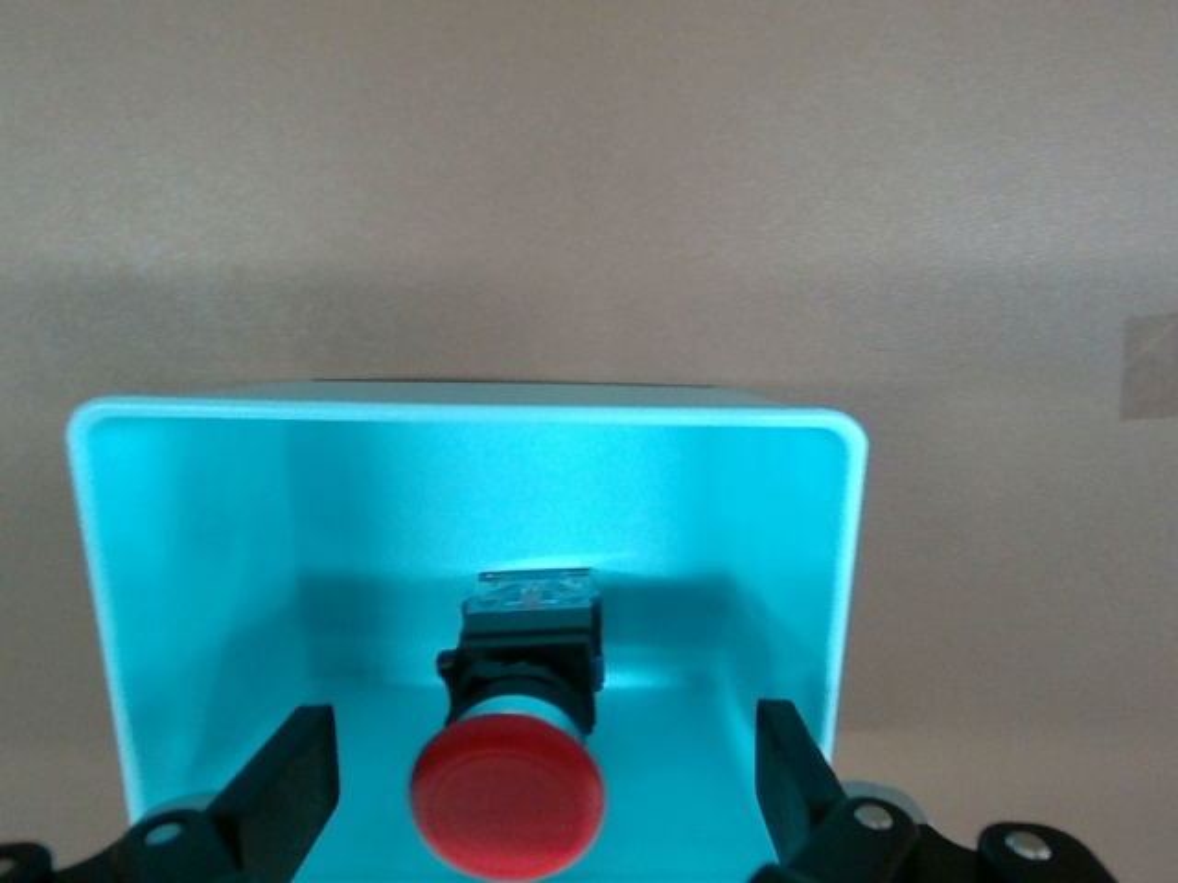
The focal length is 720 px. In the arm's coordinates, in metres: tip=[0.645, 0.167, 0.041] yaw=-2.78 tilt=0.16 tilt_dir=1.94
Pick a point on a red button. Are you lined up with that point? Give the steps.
Red button: pixel (510, 804)
Where the gripper would land: (549, 719)
Error right in the image ~ -0.006 m
Error up in the image ~ -0.001 m
Image right, in the arm's axes = (cos(yaw), sin(yaw)) = (cos(-2.78), sin(-2.78)) = (-0.935, -0.354)
Image up, in the arm's axes = (-sin(yaw), cos(yaw)) = (0.354, -0.935)
Move = error right * image right + error up * image up = -0.006 * (-0.935, -0.354) + (-0.001) * (0.354, -0.935) = (0.005, 0.003) m
New position = tip + move = (0.645, 0.167) + (0.005, 0.003) = (0.650, 0.170) m
Length of the move = sqrt(0.005**2 + 0.003**2) = 0.006 m
Lined up (within 0.02 m)? 0.006 < 0.02, so yes
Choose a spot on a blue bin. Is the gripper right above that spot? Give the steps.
Blue bin: pixel (831, 552)
Where the gripper would land: (549, 719)
Error right in the image ~ 0.059 m
Error up in the image ~ 0.045 m
Image right, in the arm's axes = (cos(yaw), sin(yaw)) = (cos(-2.78), sin(-2.78)) = (-0.935, -0.354)
Image up, in the arm's axes = (-sin(yaw), cos(yaw)) = (0.354, -0.935)
Move = error right * image right + error up * image up = 0.059 * (-0.935, -0.354) + 0.045 * (0.354, -0.935) = (-0.039, -0.063) m
New position = tip + move = (0.645, 0.167) + (-0.039, -0.063) = (0.606, 0.104) m
Length of the move = sqrt((-0.039)**2 + (-0.063)**2) = 0.074 m
Lined up (within 0.02 m)? 0.074 >= 0.02, so no
